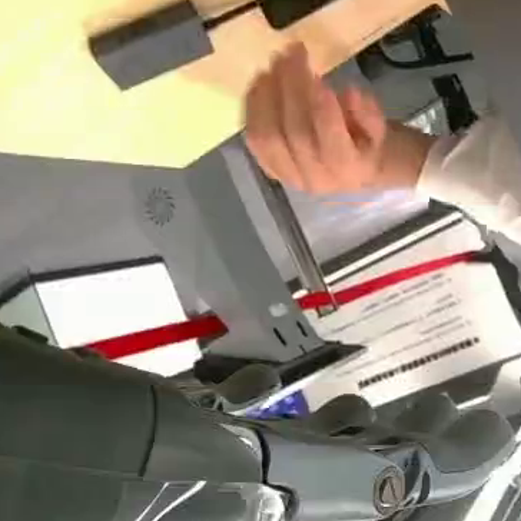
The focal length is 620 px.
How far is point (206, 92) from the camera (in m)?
0.509
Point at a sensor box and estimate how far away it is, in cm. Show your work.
Position in the image: (149, 43)
Endpoints: (101, 66), (201, 25)
Span in pixels = √((201 - 101)² + (66 - 25)²) = 108 px
True span ≈ 6.8 cm
Depth = focal length · true span / span in pixels = 620 · 6.8 / 108 = 39.0 cm
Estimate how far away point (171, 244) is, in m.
1.496
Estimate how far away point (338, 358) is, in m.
1.497
